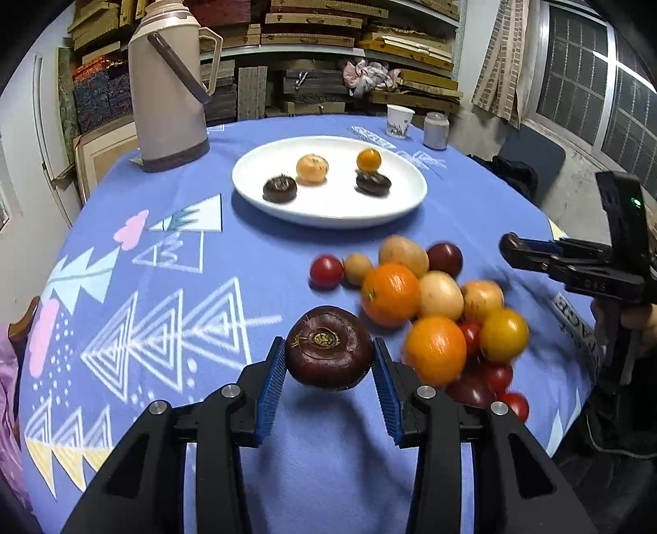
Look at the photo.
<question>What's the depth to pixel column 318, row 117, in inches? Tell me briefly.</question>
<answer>Around 25.7 inches.</answer>
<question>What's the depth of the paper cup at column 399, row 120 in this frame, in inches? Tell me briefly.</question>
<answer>I'd say 20.9 inches.</answer>
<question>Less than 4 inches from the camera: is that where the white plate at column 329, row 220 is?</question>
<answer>No.</answer>
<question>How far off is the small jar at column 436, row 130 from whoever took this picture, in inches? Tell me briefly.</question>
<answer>Roughly 19.9 inches from the viewpoint.</answer>
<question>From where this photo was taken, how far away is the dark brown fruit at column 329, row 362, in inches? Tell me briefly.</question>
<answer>Looks like 4.1 inches.</answer>
